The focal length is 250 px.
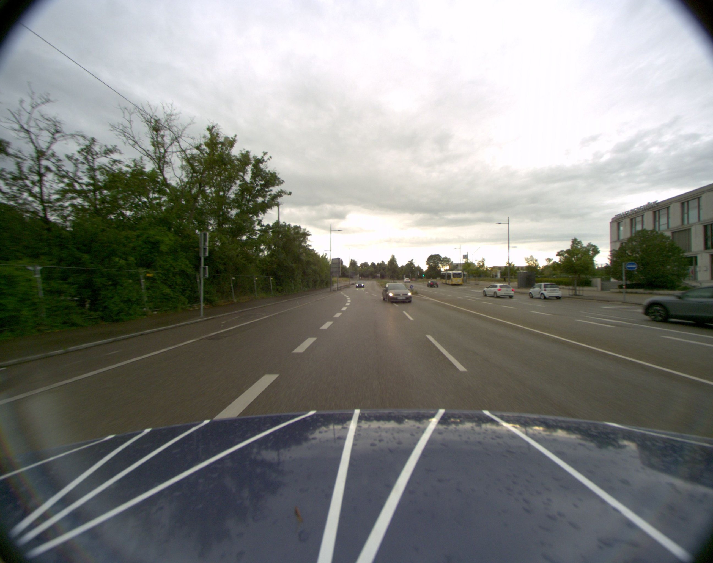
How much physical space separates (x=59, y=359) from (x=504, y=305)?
64.7ft

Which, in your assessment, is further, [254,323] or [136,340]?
[254,323]

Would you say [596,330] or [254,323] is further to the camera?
[254,323]

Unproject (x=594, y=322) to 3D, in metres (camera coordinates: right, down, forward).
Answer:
(9.80, 1.57, 10.39)

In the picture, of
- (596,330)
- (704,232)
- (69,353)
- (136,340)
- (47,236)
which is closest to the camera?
(69,353)

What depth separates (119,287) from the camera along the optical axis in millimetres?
9753

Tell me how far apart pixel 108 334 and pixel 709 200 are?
60.1 m

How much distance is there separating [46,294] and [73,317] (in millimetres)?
1008

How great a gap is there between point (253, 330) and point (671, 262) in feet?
127

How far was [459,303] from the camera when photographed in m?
17.4

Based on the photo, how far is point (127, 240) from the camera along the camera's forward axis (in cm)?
1038

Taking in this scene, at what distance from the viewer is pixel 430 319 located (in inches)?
419

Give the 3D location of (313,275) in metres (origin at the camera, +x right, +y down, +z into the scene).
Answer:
(-6.81, -1.43, 38.30)

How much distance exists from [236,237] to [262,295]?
19.0 ft

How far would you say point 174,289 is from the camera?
43.0ft

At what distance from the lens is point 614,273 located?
95.3ft

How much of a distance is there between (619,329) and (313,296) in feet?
77.6

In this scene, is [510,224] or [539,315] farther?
[510,224]

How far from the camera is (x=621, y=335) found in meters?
7.60

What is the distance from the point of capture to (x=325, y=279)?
49.7m

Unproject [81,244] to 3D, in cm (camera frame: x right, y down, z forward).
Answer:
(-1053, -151, 952)

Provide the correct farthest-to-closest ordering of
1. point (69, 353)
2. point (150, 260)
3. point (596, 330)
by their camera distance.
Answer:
point (150, 260), point (596, 330), point (69, 353)

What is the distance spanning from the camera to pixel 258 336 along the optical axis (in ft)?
27.2
